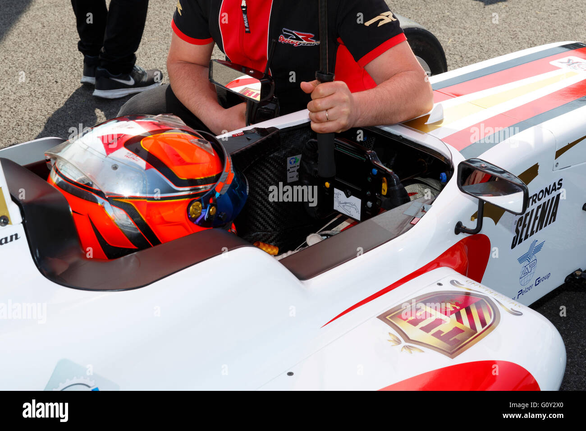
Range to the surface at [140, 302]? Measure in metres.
1.38
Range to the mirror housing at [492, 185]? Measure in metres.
1.61
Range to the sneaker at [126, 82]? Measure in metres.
3.20
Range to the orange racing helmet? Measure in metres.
1.48
